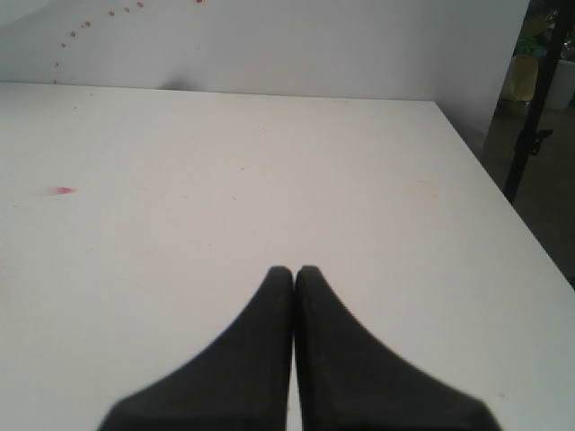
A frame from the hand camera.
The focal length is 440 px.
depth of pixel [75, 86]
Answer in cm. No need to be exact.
71 cm

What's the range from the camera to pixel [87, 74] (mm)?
723 mm

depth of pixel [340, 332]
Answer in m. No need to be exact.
0.08 m

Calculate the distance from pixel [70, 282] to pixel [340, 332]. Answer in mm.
316 mm

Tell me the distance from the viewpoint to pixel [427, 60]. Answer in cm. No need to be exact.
69 cm

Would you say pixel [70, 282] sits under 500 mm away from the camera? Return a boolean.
true

